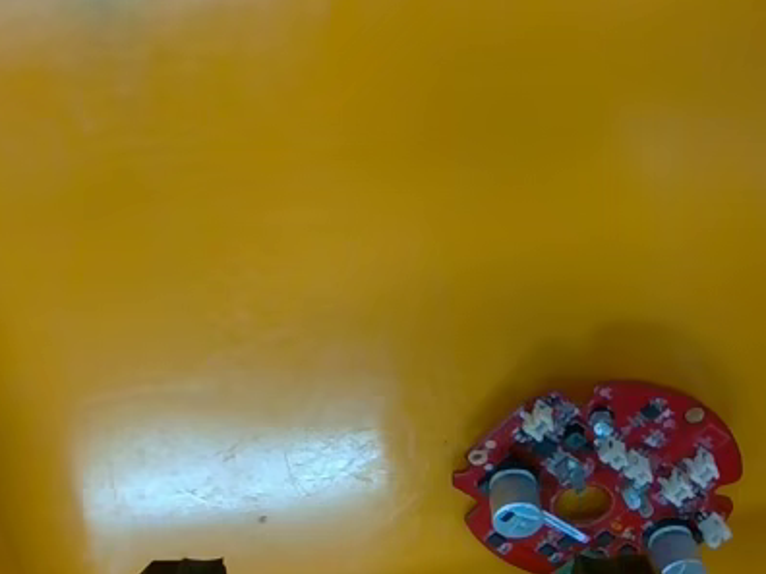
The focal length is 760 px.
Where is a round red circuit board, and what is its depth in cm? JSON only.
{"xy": [650, 459], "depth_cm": 24.2}
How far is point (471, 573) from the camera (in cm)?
27.1
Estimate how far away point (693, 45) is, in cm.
21.1
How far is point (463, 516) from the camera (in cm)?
26.2
